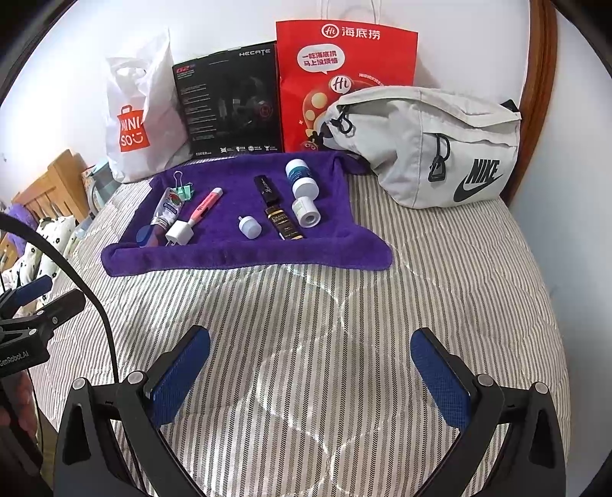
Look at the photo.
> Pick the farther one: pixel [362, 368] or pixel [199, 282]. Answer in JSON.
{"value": "pixel [199, 282]"}
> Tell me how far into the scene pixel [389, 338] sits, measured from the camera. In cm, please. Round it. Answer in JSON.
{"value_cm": 22}
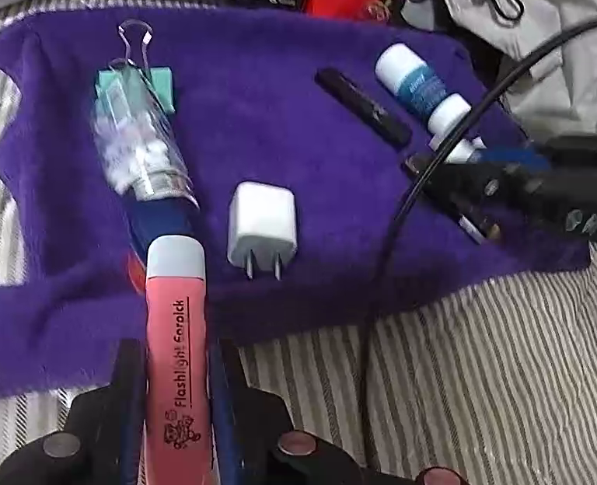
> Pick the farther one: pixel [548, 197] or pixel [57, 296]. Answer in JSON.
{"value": "pixel [548, 197]"}
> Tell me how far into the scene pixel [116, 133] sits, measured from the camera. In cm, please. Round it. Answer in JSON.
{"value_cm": 20}
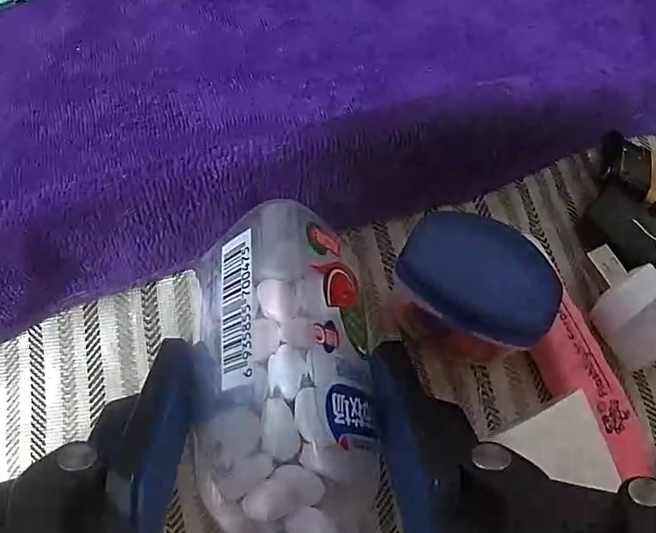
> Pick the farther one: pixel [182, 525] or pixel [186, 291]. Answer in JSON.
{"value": "pixel [186, 291]"}
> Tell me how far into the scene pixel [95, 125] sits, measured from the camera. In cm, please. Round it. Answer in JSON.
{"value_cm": 15}
